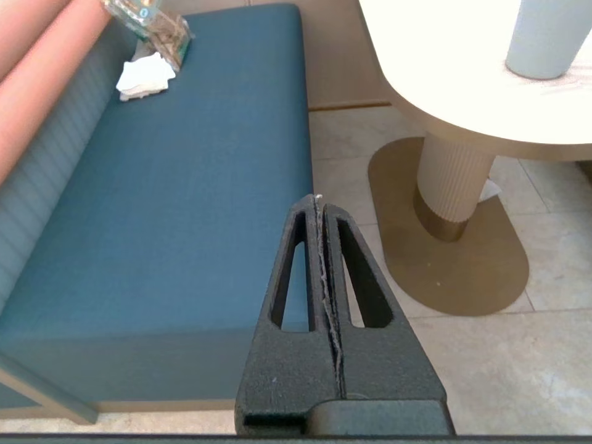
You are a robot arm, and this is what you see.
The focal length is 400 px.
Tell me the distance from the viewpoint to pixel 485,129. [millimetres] Pixel 485,129 sits about 377 millimetres away.
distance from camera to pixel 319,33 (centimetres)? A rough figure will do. The depth is 151 centimetres.
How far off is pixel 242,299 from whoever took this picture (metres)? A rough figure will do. Somewhere near 0.60 metres.
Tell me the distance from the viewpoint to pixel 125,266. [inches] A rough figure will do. It's 26 inches away.
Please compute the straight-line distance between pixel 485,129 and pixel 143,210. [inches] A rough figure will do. Looks like 23 inches.
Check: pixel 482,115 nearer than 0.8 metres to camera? Yes.
